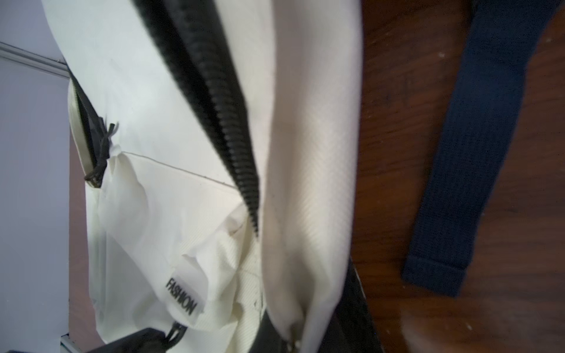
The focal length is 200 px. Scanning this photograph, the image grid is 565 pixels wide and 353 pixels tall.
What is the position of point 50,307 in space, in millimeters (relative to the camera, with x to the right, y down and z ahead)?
(-625, 328, 526)

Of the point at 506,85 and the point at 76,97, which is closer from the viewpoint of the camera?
the point at 506,85

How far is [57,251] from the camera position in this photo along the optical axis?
0.549 m

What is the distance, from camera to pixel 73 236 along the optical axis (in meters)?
0.530

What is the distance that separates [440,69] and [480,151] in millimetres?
45

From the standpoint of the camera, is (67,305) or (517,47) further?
(67,305)

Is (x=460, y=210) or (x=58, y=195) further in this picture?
(x=58, y=195)

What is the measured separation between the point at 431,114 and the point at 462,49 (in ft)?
0.102

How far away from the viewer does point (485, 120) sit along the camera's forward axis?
0.093 meters

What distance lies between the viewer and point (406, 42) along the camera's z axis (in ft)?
0.370

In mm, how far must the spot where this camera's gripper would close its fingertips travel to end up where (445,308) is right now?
88

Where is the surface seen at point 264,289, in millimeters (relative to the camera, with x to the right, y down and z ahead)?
(-8, 42, 77)

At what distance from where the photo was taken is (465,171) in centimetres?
9.7

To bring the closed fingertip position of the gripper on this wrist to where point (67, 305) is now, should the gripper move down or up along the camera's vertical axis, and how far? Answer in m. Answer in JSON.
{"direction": "down", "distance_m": 0.276}

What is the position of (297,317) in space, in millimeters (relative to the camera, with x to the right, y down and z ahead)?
(5, 49, 73)

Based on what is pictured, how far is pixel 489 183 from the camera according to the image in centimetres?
9.4

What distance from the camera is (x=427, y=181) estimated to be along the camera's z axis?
0.110 meters

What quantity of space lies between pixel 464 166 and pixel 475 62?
0.152 feet

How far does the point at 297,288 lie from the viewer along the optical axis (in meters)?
0.080

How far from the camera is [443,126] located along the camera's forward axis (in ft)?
0.332

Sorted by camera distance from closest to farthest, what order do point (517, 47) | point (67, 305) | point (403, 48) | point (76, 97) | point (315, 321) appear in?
point (315, 321)
point (517, 47)
point (403, 48)
point (76, 97)
point (67, 305)

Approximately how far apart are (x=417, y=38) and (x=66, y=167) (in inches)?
33.34

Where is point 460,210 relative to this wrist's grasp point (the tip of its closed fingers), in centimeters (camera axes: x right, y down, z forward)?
(8.8, -3.4, 0.5)

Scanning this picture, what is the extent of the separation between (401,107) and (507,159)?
5.3cm

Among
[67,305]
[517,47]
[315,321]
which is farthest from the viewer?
[67,305]

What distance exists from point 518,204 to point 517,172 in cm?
1.4

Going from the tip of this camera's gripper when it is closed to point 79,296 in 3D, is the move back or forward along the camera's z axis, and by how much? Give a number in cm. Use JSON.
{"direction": "forward", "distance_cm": 36.7}
